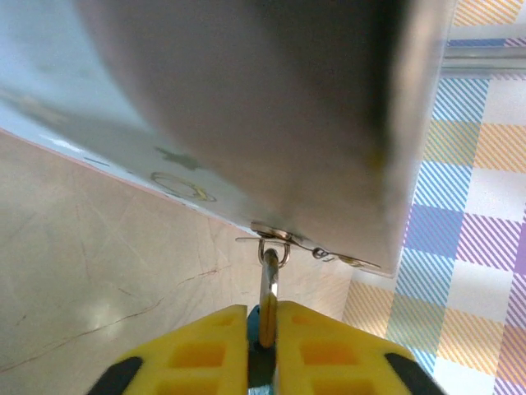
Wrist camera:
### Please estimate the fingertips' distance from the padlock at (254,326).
0.3 in

